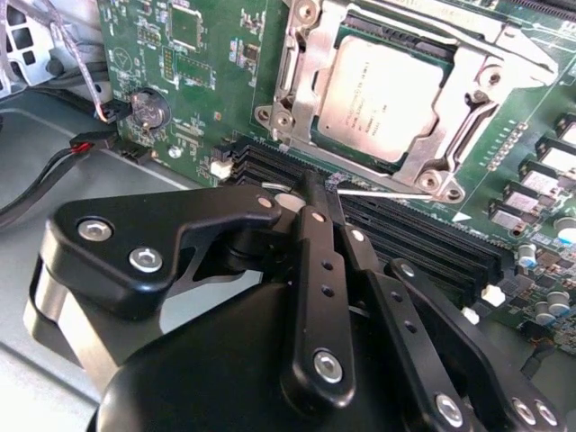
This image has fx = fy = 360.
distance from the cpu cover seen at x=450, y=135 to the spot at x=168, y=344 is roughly 123 mm
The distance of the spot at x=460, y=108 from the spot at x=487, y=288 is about 83 mm.
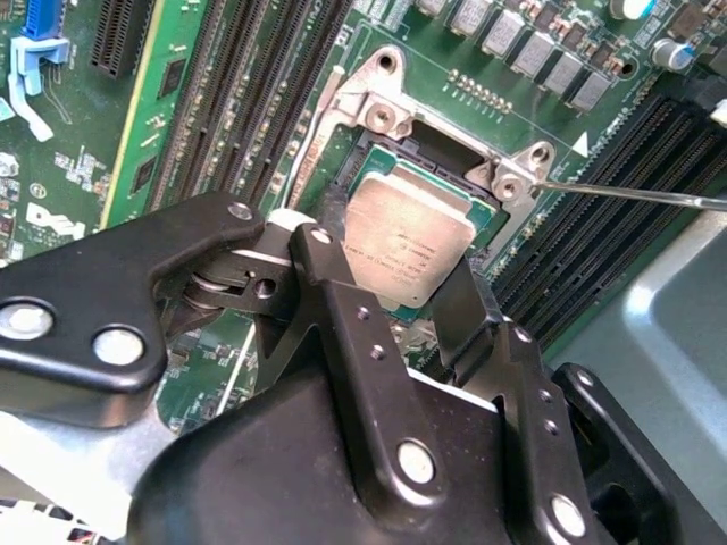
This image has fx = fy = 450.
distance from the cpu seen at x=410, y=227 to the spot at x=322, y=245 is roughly 48 mm
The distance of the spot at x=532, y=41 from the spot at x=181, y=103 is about 98 mm.
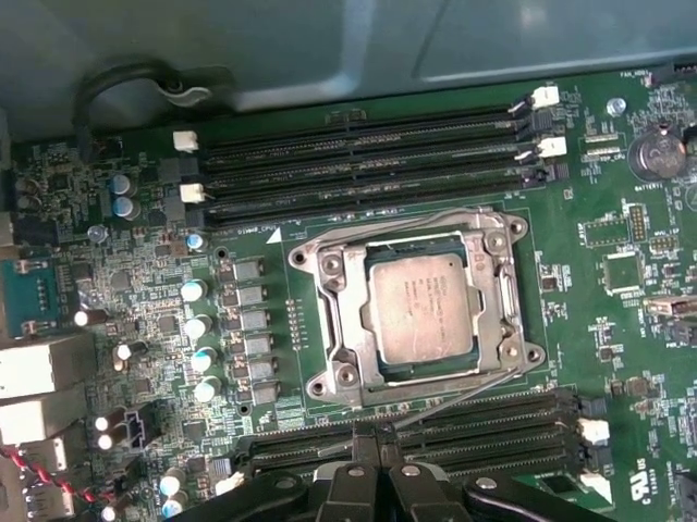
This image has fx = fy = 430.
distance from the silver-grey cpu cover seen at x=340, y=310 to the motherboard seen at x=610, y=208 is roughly 127 mm
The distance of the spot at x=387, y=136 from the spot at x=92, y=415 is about 171 mm.
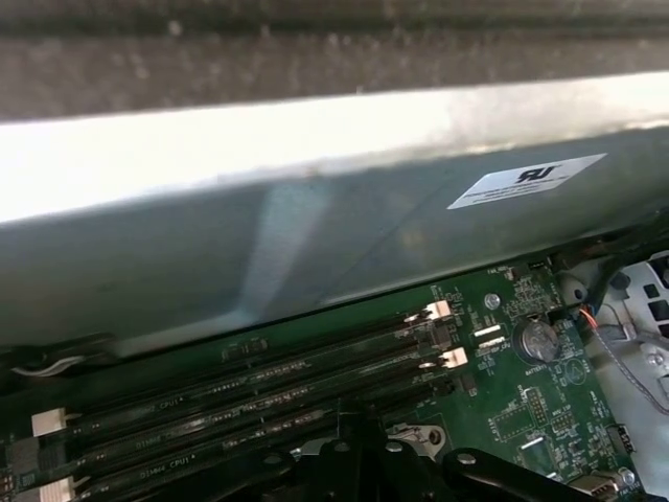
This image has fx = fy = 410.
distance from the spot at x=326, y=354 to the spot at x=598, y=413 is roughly 139 mm
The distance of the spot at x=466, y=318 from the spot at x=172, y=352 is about 130 mm.
